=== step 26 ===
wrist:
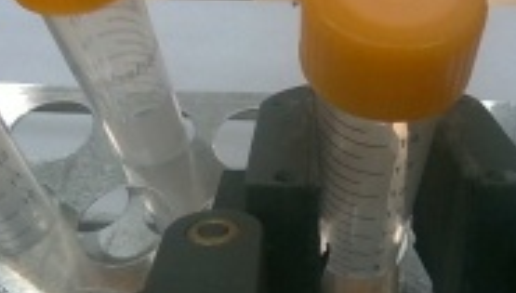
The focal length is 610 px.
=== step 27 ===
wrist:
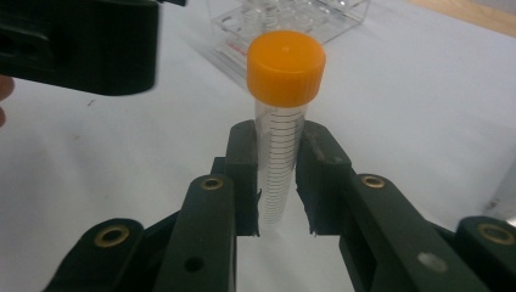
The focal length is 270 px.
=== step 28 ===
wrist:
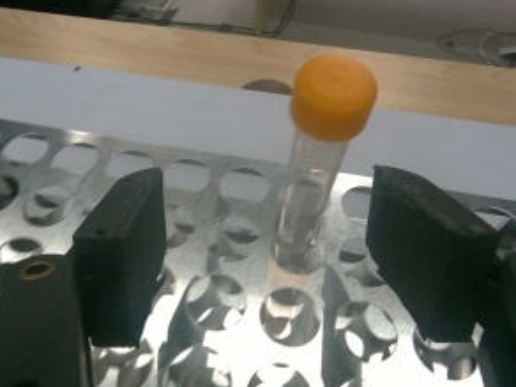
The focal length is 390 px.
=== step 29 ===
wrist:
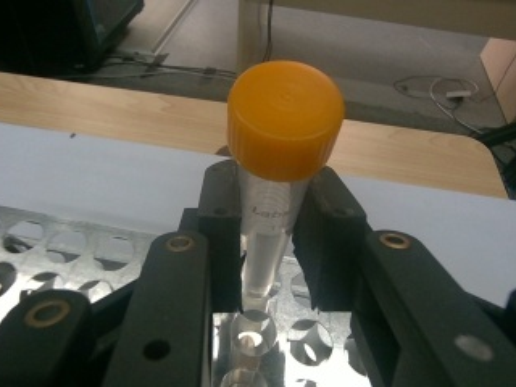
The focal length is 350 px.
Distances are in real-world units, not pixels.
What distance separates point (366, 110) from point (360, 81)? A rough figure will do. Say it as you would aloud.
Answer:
Twenty-two centimetres
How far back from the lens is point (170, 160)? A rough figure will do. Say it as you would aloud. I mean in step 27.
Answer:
Twenty centimetres
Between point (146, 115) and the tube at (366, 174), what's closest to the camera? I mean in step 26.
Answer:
The tube at (366, 174)
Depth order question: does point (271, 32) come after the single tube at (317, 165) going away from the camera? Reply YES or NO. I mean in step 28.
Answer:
YES
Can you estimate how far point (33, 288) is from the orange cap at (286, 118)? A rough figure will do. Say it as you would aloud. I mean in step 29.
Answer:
Fifteen centimetres
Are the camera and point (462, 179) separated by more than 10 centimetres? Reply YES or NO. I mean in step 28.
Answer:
YES
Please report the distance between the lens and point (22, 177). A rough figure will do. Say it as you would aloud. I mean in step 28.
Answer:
Fifteen centimetres
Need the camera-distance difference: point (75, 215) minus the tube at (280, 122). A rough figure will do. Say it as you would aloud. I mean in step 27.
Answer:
Eleven centimetres
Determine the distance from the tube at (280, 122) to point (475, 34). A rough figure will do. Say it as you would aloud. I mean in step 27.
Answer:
Thirty-three centimetres
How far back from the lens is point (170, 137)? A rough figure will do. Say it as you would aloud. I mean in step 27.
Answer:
Twenty-two centimetres
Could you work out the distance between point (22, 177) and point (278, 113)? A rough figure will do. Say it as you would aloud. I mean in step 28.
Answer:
Eighteen centimetres
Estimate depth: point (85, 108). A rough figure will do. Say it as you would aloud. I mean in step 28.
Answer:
Twenty-seven centimetres
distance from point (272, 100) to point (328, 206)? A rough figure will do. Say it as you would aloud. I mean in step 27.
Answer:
Three centimetres
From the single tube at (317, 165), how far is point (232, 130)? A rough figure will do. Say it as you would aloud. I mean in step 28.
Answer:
Sixteen centimetres
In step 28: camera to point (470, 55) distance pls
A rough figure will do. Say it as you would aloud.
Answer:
One hundred fifty centimetres
